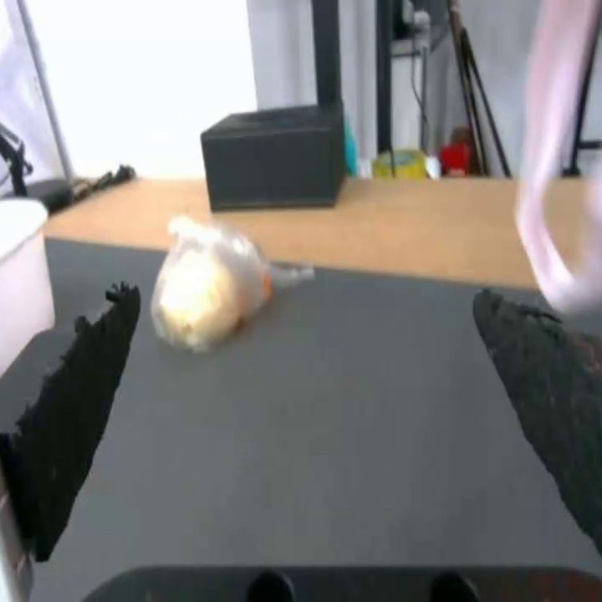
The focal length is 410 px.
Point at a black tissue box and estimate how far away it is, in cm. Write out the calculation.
Pixel: (278, 157)
Opposite edges: (204, 160), (344, 154)
Apparent span = √((344 - 204)² + (160 - 154)²) = 140 px
Real span ≈ 21.2 cm
Distance from the camera = focal length · real span / apparent span = 410 · 21.2 / 140 = 62.1 cm
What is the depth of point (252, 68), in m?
0.71
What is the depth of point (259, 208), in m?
0.63
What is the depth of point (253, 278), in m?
0.38
